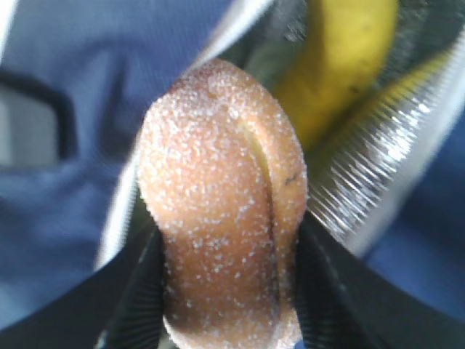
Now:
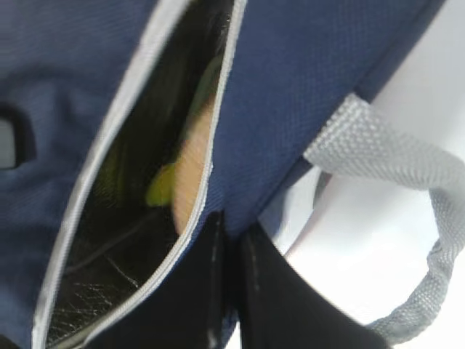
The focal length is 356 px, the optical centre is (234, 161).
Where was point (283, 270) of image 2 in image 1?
on the gripper
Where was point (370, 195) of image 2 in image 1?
out of view
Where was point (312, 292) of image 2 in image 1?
on the gripper
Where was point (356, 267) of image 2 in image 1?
out of view
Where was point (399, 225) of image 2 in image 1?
out of view
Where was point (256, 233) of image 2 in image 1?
on the gripper
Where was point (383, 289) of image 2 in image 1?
out of view
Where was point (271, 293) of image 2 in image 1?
on the gripper
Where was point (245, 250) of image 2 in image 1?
on the gripper
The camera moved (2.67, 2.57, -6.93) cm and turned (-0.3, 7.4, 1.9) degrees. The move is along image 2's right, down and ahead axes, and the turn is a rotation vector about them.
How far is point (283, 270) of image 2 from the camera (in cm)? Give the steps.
Match in image 1: it moves with the camera, so can't triangulate
Depth by eye ≈ 8.2 cm
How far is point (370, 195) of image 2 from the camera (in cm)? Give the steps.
Match in image 1: out of view, so can't triangulate
Depth by eye ≈ 29.5 cm
